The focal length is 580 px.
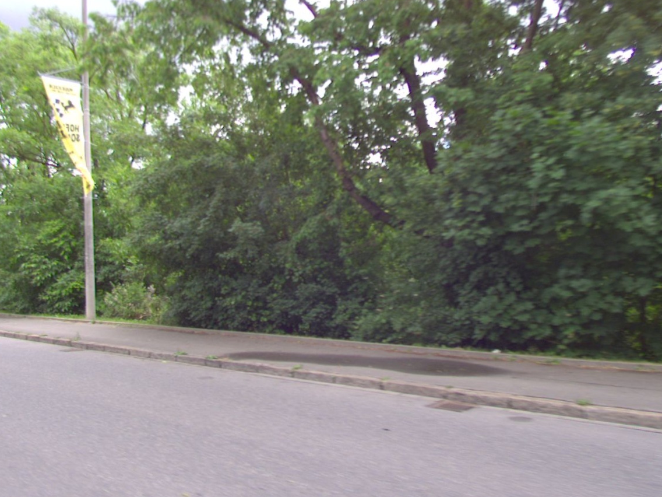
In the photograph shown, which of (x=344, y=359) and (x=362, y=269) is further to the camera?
(x=362, y=269)

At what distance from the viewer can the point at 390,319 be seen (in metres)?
12.2

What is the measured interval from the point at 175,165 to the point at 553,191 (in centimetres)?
818

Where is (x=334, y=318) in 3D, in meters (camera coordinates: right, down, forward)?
(0.08, 1.55, 13.18)

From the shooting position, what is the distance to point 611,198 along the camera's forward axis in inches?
299

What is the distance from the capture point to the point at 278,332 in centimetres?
1389

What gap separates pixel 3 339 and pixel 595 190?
1532 cm

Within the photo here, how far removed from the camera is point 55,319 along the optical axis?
19.9 meters

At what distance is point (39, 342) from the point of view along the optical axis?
1468cm

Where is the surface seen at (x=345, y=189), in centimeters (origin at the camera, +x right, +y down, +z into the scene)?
(33, -136, 1408)

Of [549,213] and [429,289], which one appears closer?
[549,213]

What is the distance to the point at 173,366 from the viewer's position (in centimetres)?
1016

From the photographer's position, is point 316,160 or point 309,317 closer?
point 309,317

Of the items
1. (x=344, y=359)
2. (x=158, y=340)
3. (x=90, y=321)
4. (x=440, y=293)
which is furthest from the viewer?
(x=90, y=321)

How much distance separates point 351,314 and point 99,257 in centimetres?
1302

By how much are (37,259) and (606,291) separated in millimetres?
19686

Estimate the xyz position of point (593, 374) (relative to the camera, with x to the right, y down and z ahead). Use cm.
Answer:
(347, 162, 776)

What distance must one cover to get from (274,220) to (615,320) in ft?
25.9

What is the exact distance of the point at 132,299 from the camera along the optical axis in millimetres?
19947

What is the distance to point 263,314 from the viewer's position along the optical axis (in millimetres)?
13793

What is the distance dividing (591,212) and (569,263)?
1579mm

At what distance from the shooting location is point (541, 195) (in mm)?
8674

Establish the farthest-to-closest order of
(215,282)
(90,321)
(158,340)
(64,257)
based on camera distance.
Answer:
1. (64,257)
2. (90,321)
3. (215,282)
4. (158,340)
